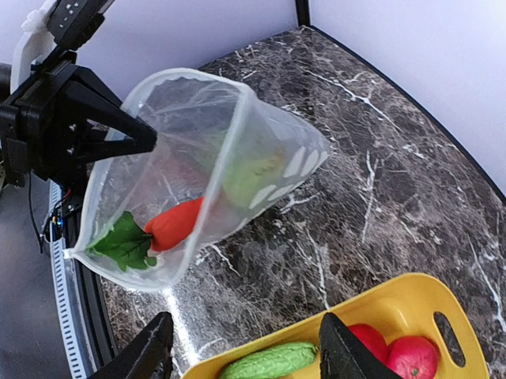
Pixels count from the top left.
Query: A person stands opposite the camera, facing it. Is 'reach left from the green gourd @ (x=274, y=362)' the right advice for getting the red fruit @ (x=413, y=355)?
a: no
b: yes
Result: b
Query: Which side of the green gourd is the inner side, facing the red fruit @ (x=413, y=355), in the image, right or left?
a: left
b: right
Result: b
